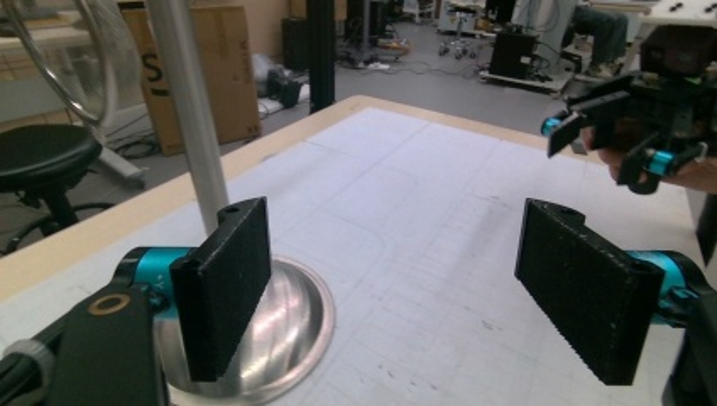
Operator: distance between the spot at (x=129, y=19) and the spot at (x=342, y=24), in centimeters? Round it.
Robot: As the crow flies, the spot at (x=129, y=19) to the spot at (x=342, y=24) is 242 centimeters.
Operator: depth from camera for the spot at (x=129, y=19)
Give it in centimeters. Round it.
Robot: Along the camera's viewing axis, the spot at (x=129, y=19) is 150 centimeters out.
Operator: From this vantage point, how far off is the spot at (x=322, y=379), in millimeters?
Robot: The estimated depth of the spot at (x=322, y=379) from the camera is 254 millimeters.
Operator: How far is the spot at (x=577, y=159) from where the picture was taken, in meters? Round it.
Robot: The range from the camera to the spot at (x=577, y=159) is 0.55 meters.
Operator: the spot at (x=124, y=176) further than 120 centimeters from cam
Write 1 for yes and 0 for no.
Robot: 1
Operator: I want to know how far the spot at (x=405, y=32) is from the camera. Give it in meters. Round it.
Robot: From the viewpoint of this photo, the spot at (x=405, y=32) is 4.81 meters away.
